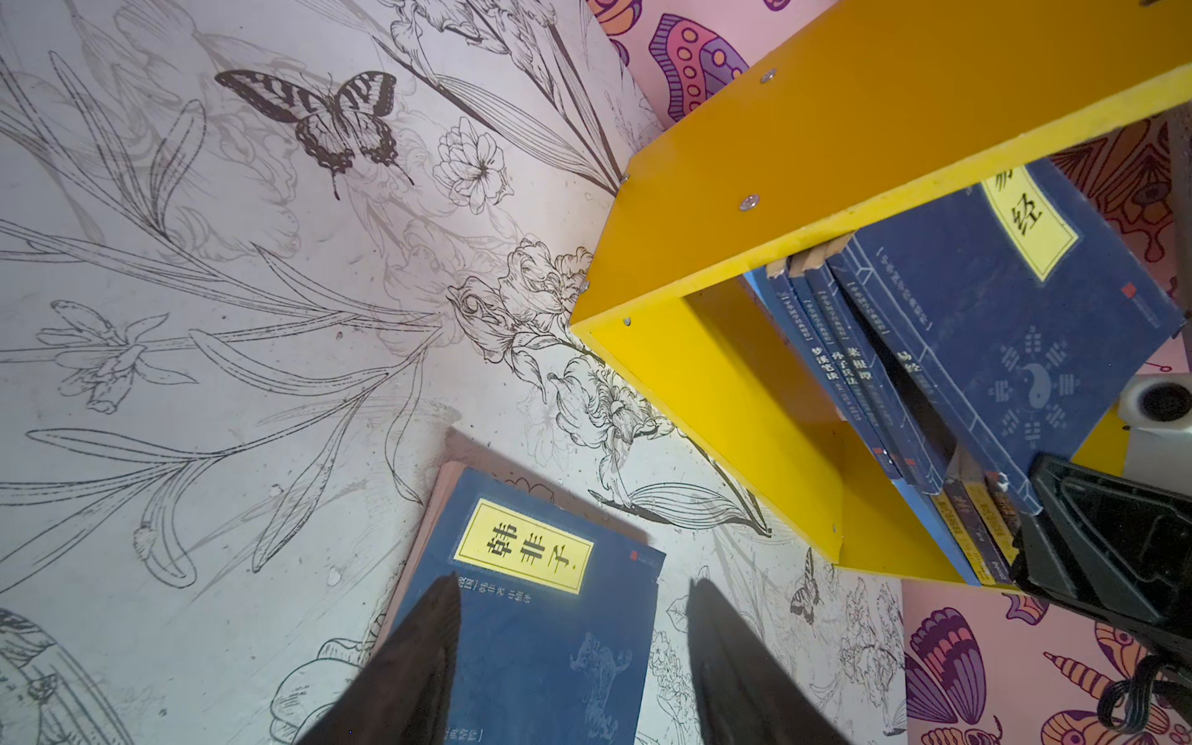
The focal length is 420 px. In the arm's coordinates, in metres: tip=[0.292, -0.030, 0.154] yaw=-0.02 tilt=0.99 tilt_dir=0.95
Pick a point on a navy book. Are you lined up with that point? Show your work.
Navy book: pixel (767, 280)
Where the gripper would land if lowered straight down: (363, 551)
Offset right in the picture ≈ 0.139 m
Offset up in the picture ≈ 0.124 m
Picture right, in the arm's axes = (cos(yaw), sin(yaw)) = (cos(-0.02), sin(-0.02)) = (1.000, -0.020)
Picture up, in the arm's axes = (-sin(yaw), cos(yaw)) = (0.020, 1.000)
Move = offset right × picture right + offset up × picture up = 0.139 × (1.000, -0.020) + 0.124 × (0.020, 1.000) = (0.141, 0.121) m
New position = tip + move = (0.292, -0.030) + (0.141, 0.121) = (0.433, 0.091) m
Length of the move = √(0.141² + 0.121²) = 0.186 m
Lined up (within 0.02 m)? 0.186 ≥ 0.02, so no
